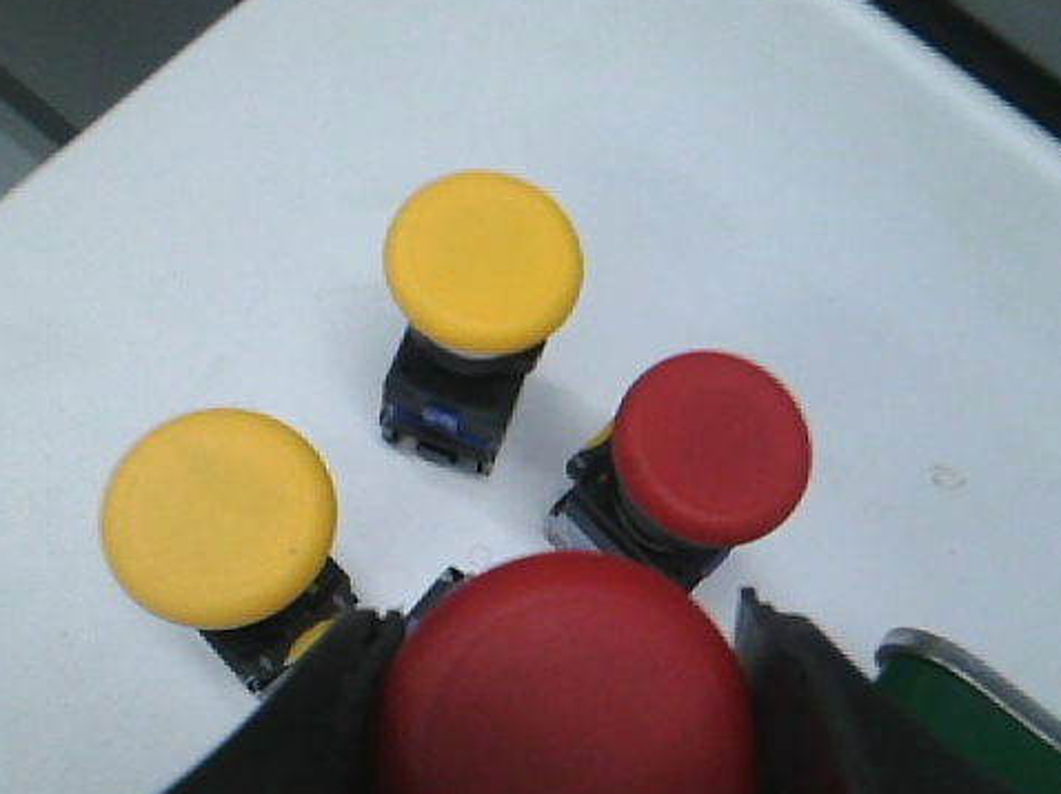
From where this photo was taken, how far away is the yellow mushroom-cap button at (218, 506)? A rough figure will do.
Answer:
7 in
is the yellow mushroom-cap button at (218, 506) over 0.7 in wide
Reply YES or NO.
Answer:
YES
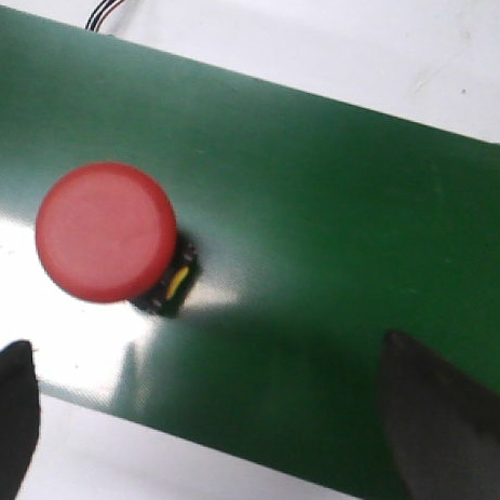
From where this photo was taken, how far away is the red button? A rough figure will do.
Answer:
5 in
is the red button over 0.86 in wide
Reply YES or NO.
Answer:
YES
